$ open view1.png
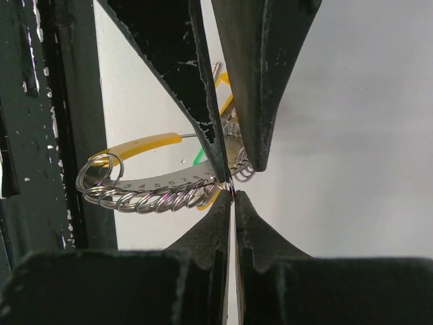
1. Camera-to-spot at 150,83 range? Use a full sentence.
The distance from the camera to the spot at 150,83 comes out to 265 millimeters.
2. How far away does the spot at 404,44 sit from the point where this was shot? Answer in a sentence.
From the viewpoint of this photo, the spot at 404,44 is 279 millimeters away.
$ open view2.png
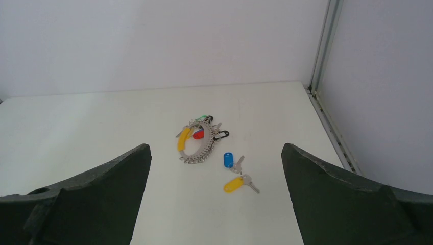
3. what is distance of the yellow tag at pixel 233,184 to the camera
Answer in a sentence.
The camera depth at the yellow tag at pixel 233,184 is 470 millimeters.
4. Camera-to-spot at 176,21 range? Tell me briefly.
The spot at 176,21 sits 638 millimeters from the camera.
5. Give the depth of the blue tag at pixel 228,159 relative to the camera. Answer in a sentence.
The camera depth at the blue tag at pixel 228,159 is 518 millimeters.
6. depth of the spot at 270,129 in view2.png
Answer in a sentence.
The z-distance from the camera to the spot at 270,129 in view2.png is 590 millimeters.
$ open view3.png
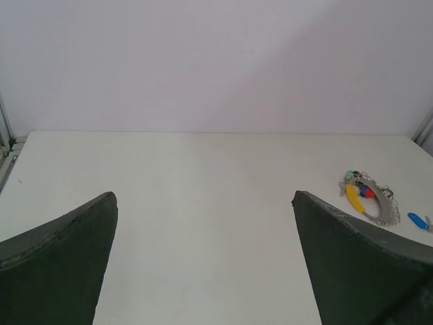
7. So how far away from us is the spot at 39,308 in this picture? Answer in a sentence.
Measured from the camera, the spot at 39,308 is 80 millimeters away.
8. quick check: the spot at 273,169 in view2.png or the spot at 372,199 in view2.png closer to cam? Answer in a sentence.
Of the spot at 273,169 in view2.png and the spot at 372,199 in view2.png, the one in front from the camera's view is the spot at 372,199 in view2.png.
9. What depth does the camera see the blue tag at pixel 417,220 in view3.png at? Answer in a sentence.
The camera sees the blue tag at pixel 417,220 in view3.png at a depth of 662 millimeters.
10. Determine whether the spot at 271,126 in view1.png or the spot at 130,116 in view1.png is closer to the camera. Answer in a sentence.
Between the spot at 130,116 in view1.png and the spot at 271,126 in view1.png, the nearer to the camera turns out to be the spot at 271,126 in view1.png.
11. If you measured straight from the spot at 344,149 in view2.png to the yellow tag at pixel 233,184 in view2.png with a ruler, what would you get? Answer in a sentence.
The yellow tag at pixel 233,184 in view2.png lies at a distance from the spot at 344,149 in view2.png of about 290 millimeters.
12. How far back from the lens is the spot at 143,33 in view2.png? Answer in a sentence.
The estimated depth of the spot at 143,33 in view2.png from the camera is 661 millimeters.
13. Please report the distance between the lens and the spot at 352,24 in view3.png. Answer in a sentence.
Along the camera's viewing axis, the spot at 352,24 in view3.png is 705 millimeters out.
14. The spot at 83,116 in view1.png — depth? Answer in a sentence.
The z-distance from the camera to the spot at 83,116 in view1.png is 275 millimeters.
